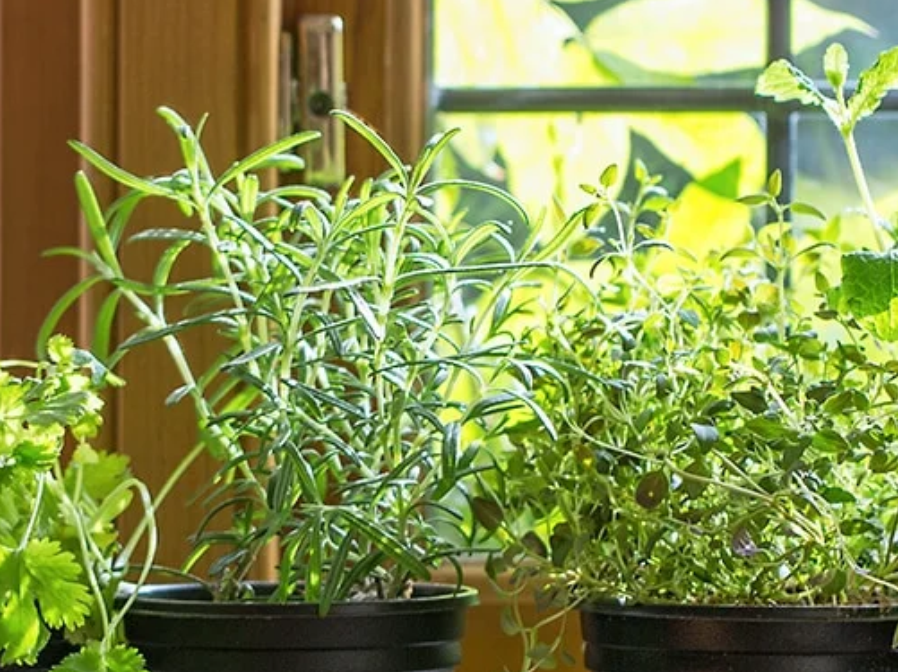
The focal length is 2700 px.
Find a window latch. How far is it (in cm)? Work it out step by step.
Pixel: (318, 94)
Endpoints: (312, 17), (321, 183)
Size in the image = √((321 − 312)² + (183 − 17)²) = 166 px
Actual size ≈ 7.1 cm
Depth = focal length × actual size / size in the image = 2700 × 7.1 / 166 = 115.5 cm
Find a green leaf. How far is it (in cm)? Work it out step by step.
Pixel: (701, 29)
Endpoints: (522, 81), (866, 25)
Size in the image = √((866 − 522)² + (81 − 25)²) = 349 px
Actual size ≈ 15.6 cm
Depth = focal length × actual size / size in the image = 2700 × 15.6 / 349 = 120.7 cm
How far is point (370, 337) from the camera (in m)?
1.01
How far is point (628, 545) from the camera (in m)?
0.99
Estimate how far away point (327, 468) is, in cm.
99.6
